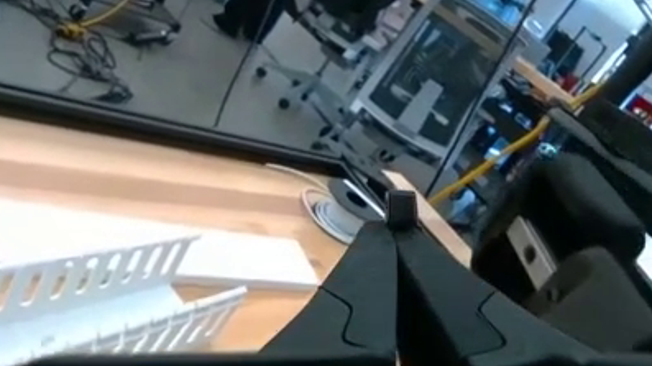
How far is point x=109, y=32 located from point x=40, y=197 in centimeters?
Around 252.5 cm
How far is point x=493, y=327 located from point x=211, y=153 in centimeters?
Around 48.6 cm
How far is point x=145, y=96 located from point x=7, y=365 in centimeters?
Around 223.6 cm
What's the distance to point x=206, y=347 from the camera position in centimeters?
Around 33.0 cm
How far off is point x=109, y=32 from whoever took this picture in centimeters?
Around 260.4 cm
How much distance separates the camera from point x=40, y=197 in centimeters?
Around 35.7 cm
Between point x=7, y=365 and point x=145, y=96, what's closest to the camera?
Point x=7, y=365
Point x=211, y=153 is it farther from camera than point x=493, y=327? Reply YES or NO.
YES
